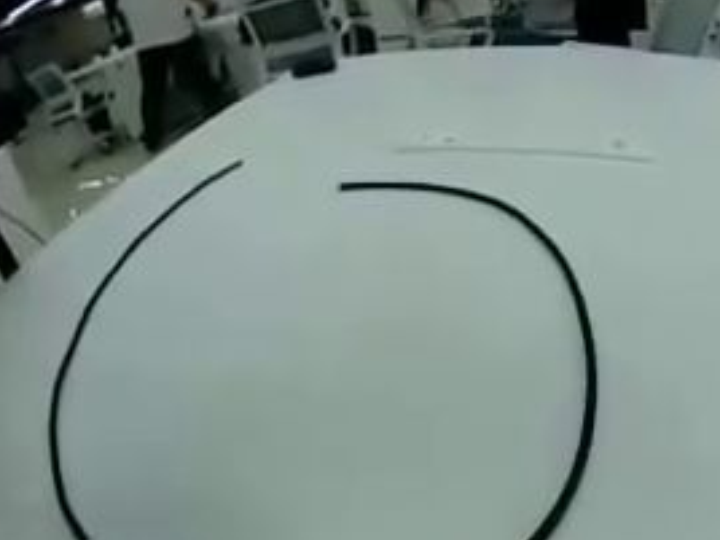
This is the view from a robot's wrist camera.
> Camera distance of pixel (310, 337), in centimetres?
39.4 cm
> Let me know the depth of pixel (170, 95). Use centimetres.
415.7 cm
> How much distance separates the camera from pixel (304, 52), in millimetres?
3111 mm
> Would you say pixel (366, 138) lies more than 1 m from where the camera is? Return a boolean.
false
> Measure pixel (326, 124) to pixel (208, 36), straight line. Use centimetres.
351.8 cm
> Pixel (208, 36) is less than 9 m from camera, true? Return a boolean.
true
